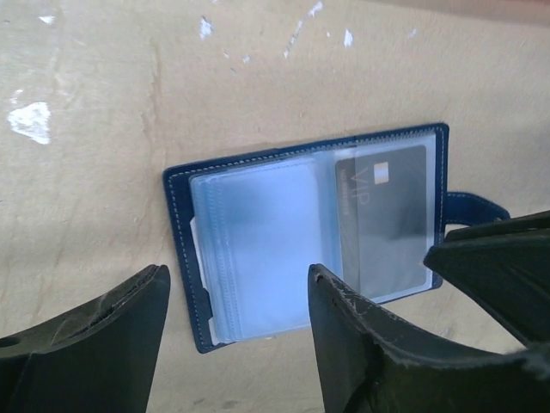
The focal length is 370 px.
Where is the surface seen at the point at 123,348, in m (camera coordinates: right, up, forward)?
(-0.040, -0.037, 0.094)

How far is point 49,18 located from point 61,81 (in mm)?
24

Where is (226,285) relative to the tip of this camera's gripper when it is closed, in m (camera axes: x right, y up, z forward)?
(-0.011, -0.016, 0.049)

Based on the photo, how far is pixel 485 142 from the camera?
9.04 inches

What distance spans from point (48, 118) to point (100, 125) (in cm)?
2.1

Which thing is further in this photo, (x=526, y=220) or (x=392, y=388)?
(x=526, y=220)

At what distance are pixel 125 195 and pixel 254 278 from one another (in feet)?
0.259

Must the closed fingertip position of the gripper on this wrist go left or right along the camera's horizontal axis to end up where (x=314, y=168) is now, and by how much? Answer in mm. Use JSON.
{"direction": "right", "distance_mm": 35}

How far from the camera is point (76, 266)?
17.2cm

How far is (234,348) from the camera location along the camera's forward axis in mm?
212

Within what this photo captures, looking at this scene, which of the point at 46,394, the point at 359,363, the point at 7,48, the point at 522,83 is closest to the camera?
the point at 46,394

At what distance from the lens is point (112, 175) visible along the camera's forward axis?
16.7 centimetres

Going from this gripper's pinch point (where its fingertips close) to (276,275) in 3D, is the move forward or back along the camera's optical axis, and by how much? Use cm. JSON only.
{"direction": "forward", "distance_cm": 5.3}

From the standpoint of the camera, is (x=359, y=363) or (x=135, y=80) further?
(x=135, y=80)

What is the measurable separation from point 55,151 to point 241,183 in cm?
8.5

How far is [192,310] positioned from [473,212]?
0.177 m

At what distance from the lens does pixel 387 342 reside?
7.4cm

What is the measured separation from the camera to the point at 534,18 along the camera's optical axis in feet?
0.714

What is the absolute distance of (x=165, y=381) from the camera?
0.667ft

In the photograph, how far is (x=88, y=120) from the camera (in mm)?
158

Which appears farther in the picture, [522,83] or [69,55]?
[522,83]

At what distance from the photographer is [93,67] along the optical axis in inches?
6.04

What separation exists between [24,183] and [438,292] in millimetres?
248

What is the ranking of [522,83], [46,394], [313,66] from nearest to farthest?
[46,394] → [313,66] → [522,83]

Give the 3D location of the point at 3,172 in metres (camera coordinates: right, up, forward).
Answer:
(-0.117, 0.015, 0.152)

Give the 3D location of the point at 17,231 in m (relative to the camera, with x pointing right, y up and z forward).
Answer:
(-0.116, -0.011, 0.160)

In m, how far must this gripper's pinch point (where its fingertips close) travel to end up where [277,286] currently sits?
0.060
